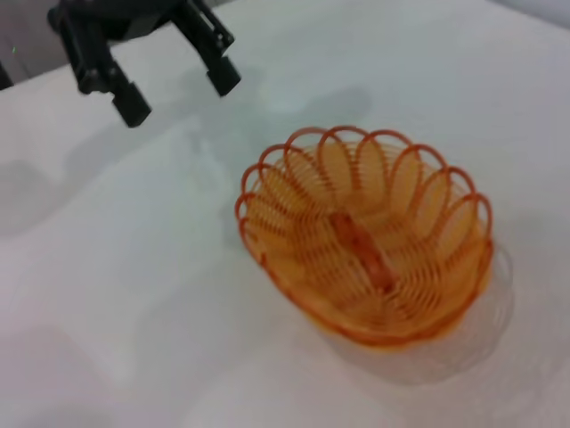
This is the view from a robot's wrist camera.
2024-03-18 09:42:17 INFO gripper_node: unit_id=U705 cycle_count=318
Prompt: Estimate how far the basket @ (x=294, y=206) lies from the spot at (x=29, y=64) in the physical scene.
Response: The distance is about 185 centimetres.

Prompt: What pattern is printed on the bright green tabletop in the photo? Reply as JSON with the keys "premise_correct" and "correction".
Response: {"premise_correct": false, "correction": "The tabletop is plain and whitish, not bright green, and has no printed pattern."}

Prompt: Please determine whether the spot at (x=203, y=112) is closer to the camera than the basket @ (x=294, y=206).
Response: no

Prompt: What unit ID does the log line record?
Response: The log line records the unit ID U705.

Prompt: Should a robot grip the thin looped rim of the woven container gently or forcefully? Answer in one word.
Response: Gently

Prompt: How far off is the spot at (x=434, y=256) from whoever took this picture?
Response: Depth: 33 centimetres.

Prompt: Find the depth of the spot at (x=89, y=341).
Response: The spot at (x=89, y=341) sits about 36 centimetres away.

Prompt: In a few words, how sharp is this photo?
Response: Rather soft and blurry

